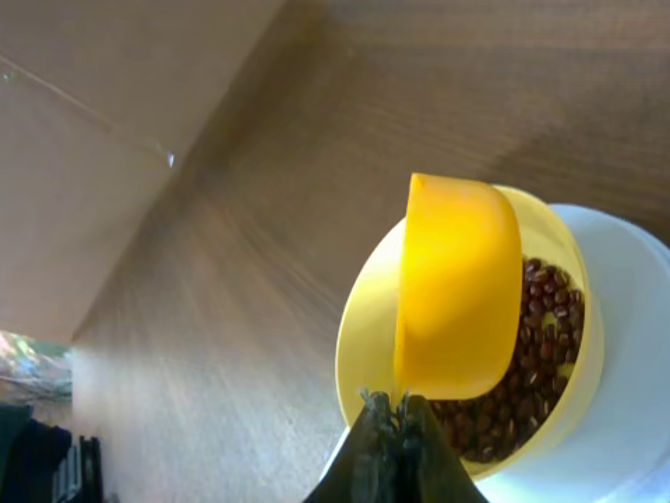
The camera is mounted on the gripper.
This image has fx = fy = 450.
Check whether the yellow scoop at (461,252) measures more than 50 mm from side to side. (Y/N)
N

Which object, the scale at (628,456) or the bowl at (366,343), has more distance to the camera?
bowl

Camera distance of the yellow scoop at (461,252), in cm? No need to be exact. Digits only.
11

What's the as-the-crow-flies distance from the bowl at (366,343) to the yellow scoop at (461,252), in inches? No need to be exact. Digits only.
5

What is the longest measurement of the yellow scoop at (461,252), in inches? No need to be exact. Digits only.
2

